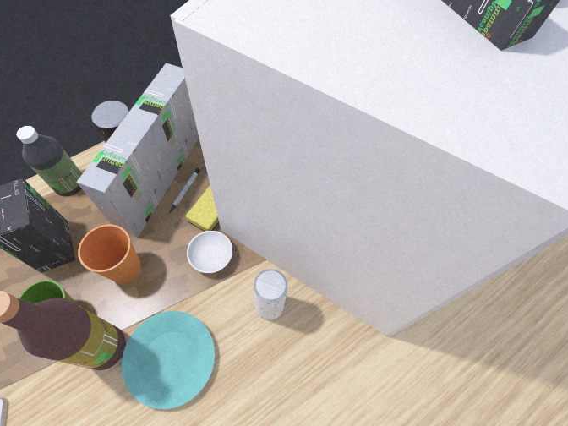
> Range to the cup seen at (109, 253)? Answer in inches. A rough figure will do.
~27 in
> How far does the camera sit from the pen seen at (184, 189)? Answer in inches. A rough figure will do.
~31 in
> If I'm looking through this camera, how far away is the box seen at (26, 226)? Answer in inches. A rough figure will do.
~22 in
